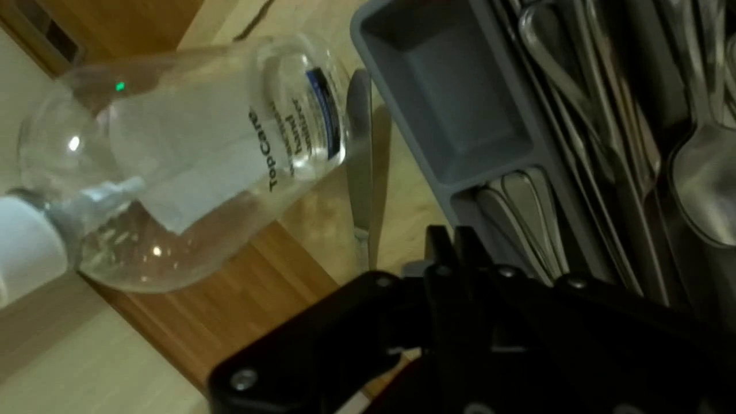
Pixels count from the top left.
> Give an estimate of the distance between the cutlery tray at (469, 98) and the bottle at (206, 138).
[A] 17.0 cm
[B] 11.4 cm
[A]
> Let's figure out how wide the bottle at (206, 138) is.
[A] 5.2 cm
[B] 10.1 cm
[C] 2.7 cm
[B]
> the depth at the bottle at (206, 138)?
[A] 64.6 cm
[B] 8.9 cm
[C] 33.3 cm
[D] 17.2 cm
[D]
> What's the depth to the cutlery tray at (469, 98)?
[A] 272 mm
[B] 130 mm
[A]
